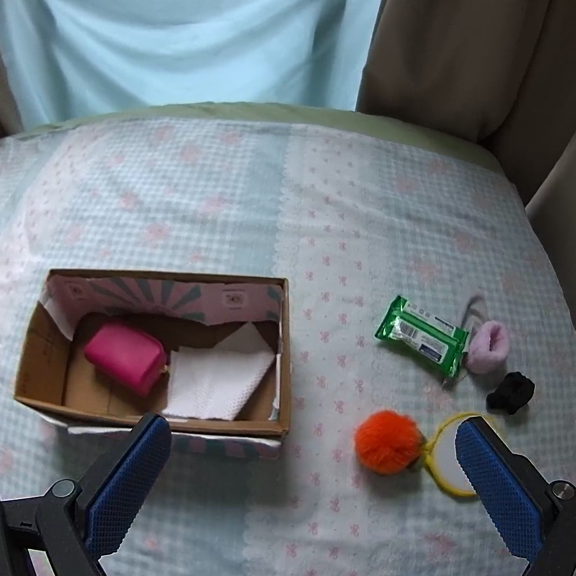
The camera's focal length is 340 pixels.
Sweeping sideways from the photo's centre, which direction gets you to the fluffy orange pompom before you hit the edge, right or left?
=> right
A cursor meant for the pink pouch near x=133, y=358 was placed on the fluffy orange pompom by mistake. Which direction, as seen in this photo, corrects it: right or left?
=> left
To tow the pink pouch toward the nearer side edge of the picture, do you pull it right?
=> no
